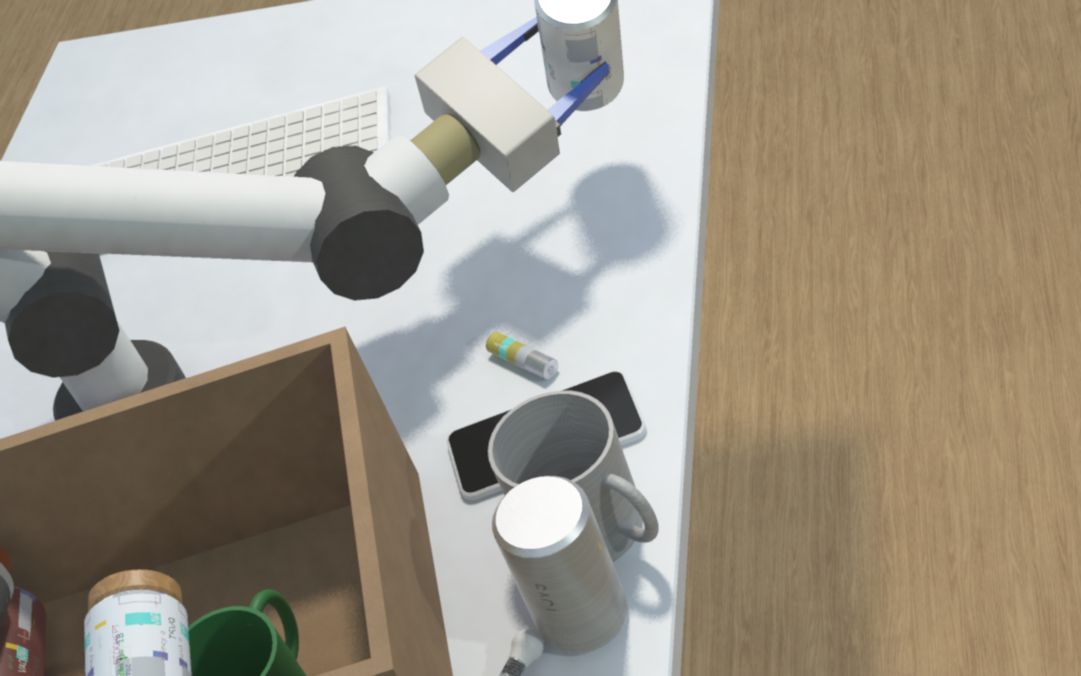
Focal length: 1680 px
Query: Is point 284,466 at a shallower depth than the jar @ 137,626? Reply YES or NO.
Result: NO
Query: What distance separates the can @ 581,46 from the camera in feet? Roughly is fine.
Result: Maybe 4 feet.
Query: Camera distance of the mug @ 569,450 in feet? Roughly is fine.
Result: It's 4 feet away.
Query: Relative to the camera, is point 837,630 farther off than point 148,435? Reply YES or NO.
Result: YES
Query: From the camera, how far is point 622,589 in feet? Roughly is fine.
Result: Roughly 4 feet.
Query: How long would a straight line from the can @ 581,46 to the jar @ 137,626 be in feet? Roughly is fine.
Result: It comes to 2 feet.
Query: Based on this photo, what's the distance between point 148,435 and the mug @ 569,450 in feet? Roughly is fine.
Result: 1 foot
